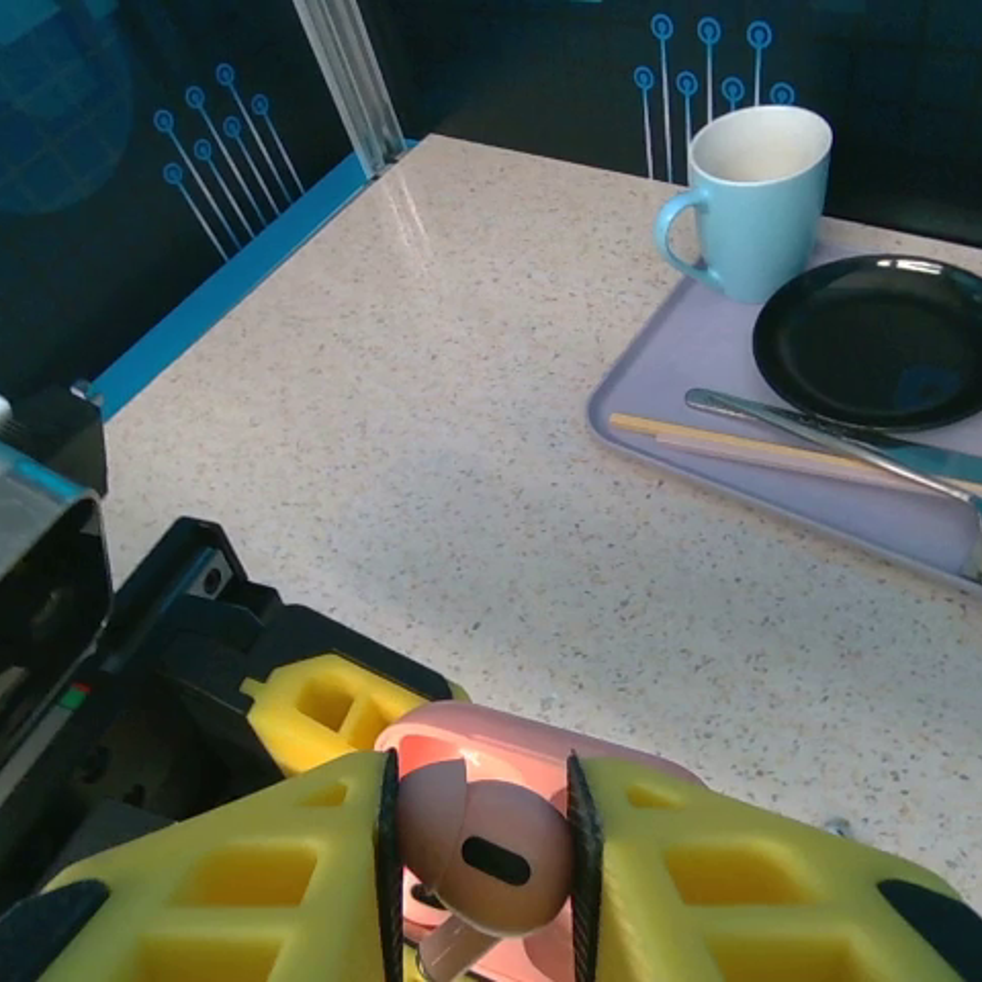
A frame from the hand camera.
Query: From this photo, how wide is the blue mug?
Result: Approximately 92mm.
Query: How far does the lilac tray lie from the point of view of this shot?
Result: Approximately 512mm.
